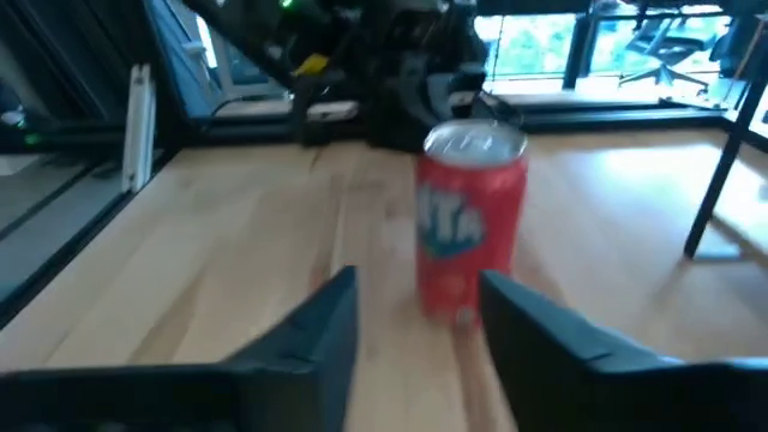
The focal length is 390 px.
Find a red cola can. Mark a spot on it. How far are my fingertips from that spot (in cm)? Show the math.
Where the fingertips would meet: at (429, 283), depth ≈ 10.9 cm
Red cola can: at (473, 166), depth ≈ 19.8 cm
Ahead = object depth − fingertip depth = 19.8 − 10.9 = 8.9 cm
Right of the fingertips ≈ 3.1 cm
Down from the fingertips ≈ -4.5 cm
Total distance = √(ahead² + right² + down²) = √(8.9² + 3.1² + (-4.5)²) = 10.4 cm
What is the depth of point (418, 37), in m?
0.30
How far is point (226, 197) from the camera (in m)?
0.41
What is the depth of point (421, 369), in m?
0.24
